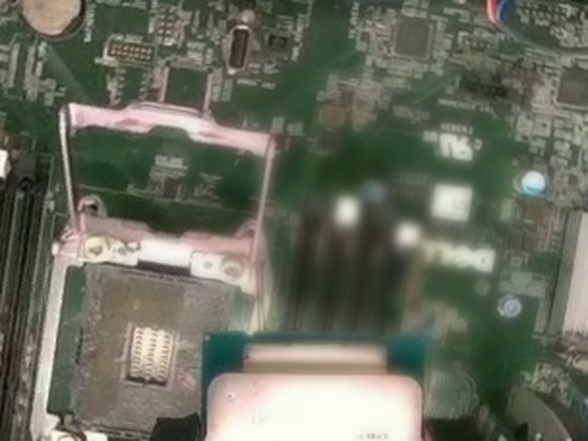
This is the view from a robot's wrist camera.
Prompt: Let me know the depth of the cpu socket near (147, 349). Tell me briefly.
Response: Maybe 0.27 m.

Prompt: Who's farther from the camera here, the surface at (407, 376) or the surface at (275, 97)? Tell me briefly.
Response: Probably the surface at (275, 97).

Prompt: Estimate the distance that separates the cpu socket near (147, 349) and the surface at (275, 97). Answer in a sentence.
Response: They're about 0.10 m apart.

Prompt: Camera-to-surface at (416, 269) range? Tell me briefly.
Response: Depth: 0.27 m.

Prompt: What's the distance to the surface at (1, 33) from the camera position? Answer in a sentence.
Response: It's roughly 0.26 m from the lens.

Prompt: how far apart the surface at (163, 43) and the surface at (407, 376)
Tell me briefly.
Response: Somewhere around 0.16 m.

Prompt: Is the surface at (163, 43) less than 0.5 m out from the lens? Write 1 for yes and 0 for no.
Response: 1

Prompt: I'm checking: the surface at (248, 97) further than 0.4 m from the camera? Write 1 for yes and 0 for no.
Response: 0

